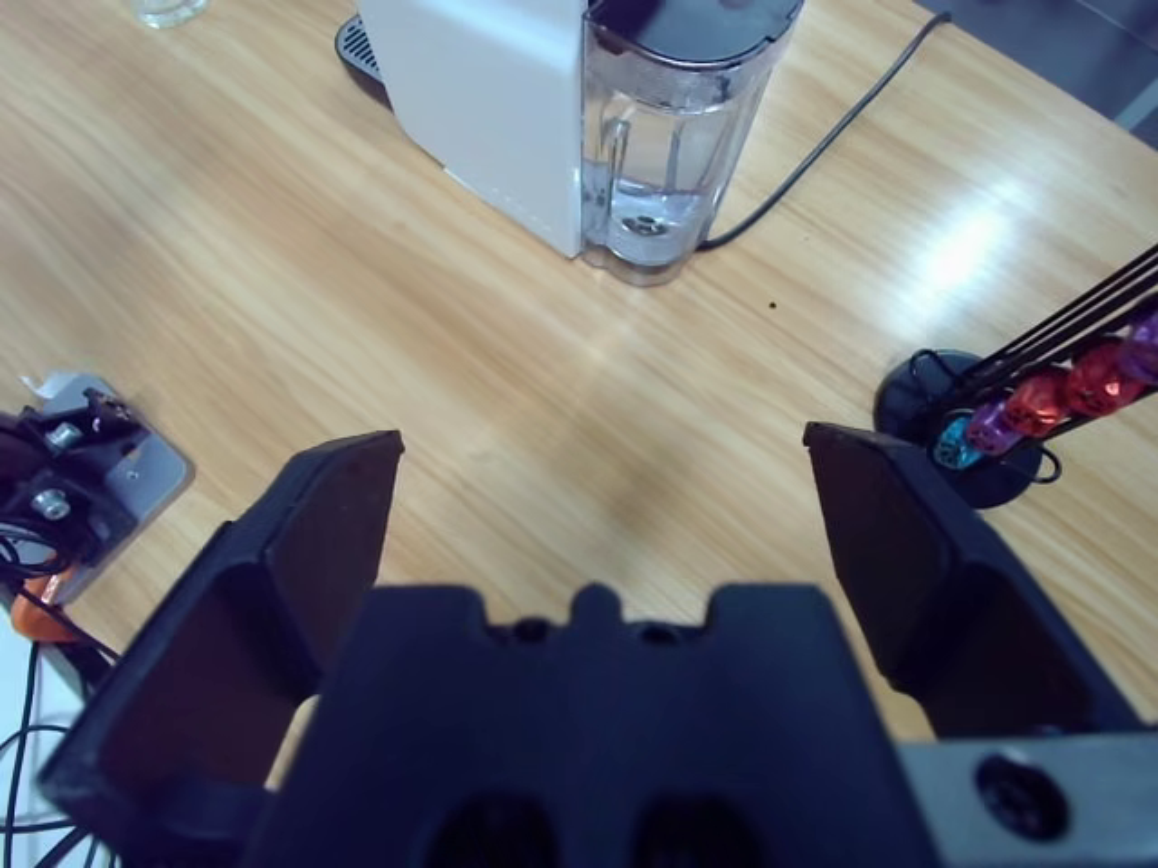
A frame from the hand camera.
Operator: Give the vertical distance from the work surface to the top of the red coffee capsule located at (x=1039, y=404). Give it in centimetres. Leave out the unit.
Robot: 11.0
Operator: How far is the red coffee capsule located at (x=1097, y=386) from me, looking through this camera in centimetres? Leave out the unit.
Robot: 22.9
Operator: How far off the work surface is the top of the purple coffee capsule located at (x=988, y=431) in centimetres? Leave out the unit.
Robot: 7.6
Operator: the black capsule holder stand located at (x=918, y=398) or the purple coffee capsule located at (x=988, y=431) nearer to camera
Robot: purple coffee capsule
